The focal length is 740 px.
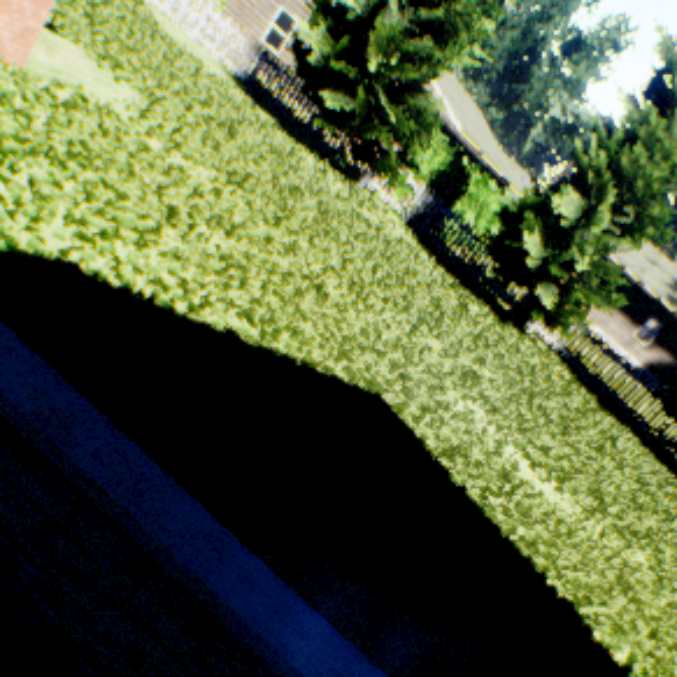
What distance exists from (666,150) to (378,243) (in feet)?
28.0

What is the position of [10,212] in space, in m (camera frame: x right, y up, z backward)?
(-2.49, 0.88, -6.37)

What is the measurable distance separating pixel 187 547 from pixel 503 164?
46455 millimetres

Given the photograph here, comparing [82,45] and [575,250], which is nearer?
[82,45]

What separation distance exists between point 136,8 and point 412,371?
679 inches

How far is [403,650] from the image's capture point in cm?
440

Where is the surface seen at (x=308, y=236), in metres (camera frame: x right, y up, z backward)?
(-0.45, 1.60, -13.44)

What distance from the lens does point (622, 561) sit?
922cm

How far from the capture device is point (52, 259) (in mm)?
6215

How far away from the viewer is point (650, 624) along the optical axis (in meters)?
7.72

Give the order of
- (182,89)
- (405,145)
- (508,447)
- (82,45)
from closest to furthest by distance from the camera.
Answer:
(508,447)
(82,45)
(182,89)
(405,145)

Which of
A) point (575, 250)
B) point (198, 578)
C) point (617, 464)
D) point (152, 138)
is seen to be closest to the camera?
point (198, 578)

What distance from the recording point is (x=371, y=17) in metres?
23.8

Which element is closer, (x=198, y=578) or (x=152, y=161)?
(x=198, y=578)

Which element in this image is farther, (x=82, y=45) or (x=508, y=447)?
(x=82, y=45)

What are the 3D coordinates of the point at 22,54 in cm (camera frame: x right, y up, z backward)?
(-373, 324, -1035)

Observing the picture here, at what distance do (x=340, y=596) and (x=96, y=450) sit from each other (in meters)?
2.32

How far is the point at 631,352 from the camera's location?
144 ft

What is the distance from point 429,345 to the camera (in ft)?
40.3

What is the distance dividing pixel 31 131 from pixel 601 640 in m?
7.59

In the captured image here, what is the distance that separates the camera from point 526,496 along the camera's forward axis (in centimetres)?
881

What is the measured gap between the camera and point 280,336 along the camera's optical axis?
7958 mm

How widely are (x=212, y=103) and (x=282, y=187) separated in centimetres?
452
